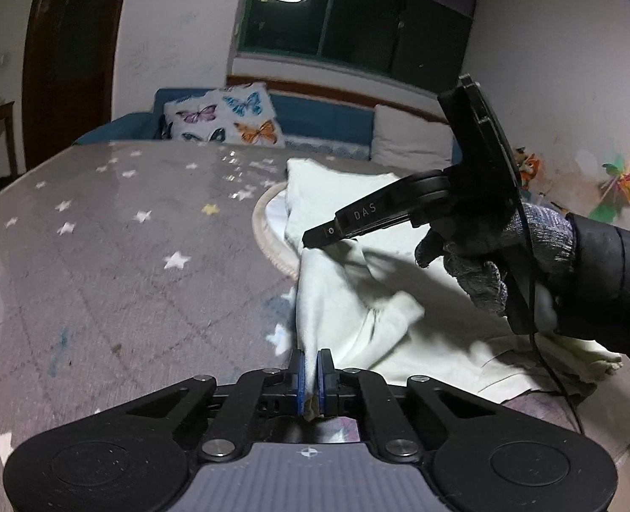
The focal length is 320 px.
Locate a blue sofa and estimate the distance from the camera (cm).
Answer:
[325, 123], 187.8 cm

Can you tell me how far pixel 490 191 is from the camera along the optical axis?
176 mm

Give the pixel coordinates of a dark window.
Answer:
(359, 26)

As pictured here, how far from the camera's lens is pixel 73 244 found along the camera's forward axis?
23.9cm

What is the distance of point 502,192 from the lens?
0.172 metres

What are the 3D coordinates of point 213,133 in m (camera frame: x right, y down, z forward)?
(-0.512, -0.635, 1.461)

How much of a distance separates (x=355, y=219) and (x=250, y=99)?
1.643 m

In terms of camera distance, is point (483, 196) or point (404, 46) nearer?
point (483, 196)

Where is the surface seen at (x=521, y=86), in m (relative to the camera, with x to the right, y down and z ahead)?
(1.597, -1.357, 1.779)

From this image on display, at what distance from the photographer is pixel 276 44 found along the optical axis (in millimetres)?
2245

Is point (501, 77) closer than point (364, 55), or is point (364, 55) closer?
point (501, 77)

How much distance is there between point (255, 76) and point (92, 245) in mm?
2469

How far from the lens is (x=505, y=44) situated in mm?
1848

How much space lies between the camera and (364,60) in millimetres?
2422

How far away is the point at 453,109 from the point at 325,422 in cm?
20.9

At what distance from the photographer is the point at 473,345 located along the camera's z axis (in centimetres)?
21.9

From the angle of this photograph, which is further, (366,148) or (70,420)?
(366,148)

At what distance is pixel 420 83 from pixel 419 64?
0.652 feet

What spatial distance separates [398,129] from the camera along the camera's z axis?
1841 mm
